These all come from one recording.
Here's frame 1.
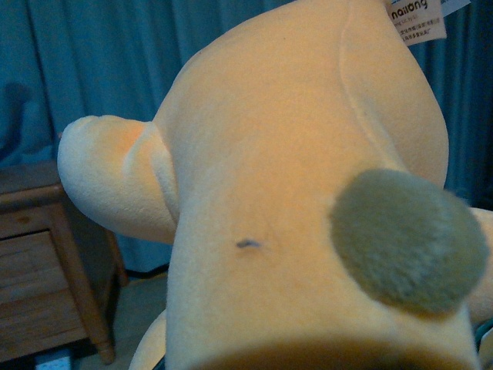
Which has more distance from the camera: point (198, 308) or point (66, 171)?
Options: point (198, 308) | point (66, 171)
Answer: point (66, 171)
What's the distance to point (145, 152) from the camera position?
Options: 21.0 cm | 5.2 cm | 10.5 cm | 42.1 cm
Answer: 10.5 cm
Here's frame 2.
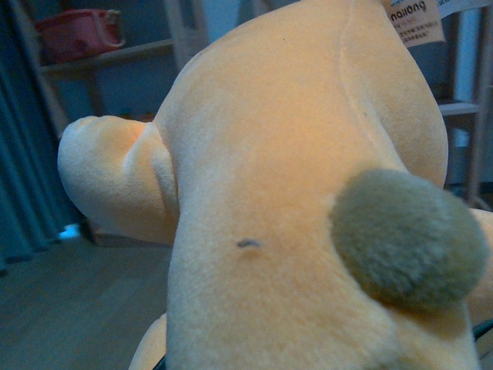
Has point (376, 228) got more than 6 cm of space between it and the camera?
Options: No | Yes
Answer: Yes
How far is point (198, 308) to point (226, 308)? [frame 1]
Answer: 0.8 cm
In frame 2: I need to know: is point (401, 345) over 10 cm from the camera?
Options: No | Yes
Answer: No
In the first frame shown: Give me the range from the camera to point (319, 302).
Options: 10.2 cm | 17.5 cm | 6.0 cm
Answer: 6.0 cm
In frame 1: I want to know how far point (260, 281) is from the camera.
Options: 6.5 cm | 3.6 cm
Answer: 6.5 cm
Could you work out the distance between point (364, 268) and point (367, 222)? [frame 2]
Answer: 1.2 cm
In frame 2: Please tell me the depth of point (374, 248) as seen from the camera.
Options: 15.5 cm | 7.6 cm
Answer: 7.6 cm
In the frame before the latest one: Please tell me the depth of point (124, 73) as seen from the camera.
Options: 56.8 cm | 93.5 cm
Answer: 93.5 cm
